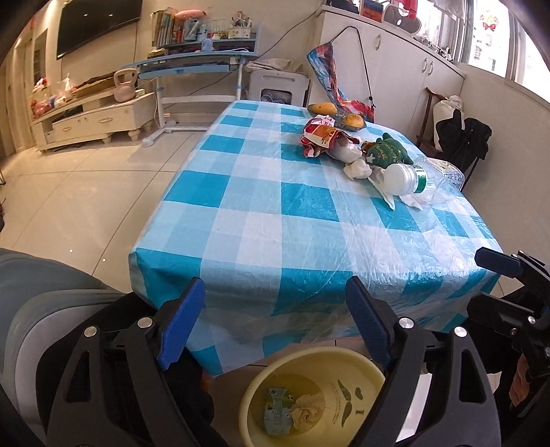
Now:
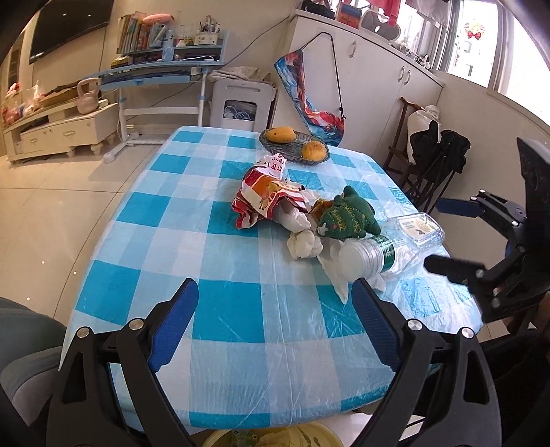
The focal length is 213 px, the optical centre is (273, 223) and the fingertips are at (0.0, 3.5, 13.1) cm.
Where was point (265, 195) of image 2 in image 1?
[325, 135]
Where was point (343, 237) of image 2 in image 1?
[386, 165]
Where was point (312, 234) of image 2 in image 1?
[363, 161]
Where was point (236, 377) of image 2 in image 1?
[321, 241]
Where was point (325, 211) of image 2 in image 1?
[370, 148]
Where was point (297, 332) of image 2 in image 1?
[362, 220]
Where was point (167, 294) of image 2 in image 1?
[256, 189]
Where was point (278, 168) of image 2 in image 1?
[330, 124]
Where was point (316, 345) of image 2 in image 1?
[377, 230]
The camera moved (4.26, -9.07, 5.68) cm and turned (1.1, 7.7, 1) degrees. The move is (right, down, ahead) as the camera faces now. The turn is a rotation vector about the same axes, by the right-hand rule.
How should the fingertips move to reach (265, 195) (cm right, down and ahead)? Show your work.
Match in image 1: (325, 135)
Lens distortion: too large to triangulate
Depth ≈ 23.0 cm
Right of the camera = (x - centre x) · depth / focal length = (265 - 273) · 23.0 / 213 = -0.9 cm
Down from the camera = (y - centre y) · depth / focal length = (195 - 223) · 23.0 / 213 = -3.0 cm
Offset = (right, down, depth) - fingertips = (-0.9, -3.0, 23.0) - (0.0, 3.5, 13.1) = (-0.9, -6.5, 9.9) cm
Between the fingers? no
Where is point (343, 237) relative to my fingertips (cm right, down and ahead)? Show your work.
Match in image 1: (386, 165)
Lens distortion: too large to triangulate
Depth ≈ 20.7 cm
Right of the camera ≈ 7.1 cm
Down from the camera ≈ 1.4 cm
Offset = (right, down, depth) - fingertips = (7.1, 1.4, 20.7) - (0.0, 3.5, 13.1) = (7.1, -2.1, 7.6) cm
Between the fingers? no
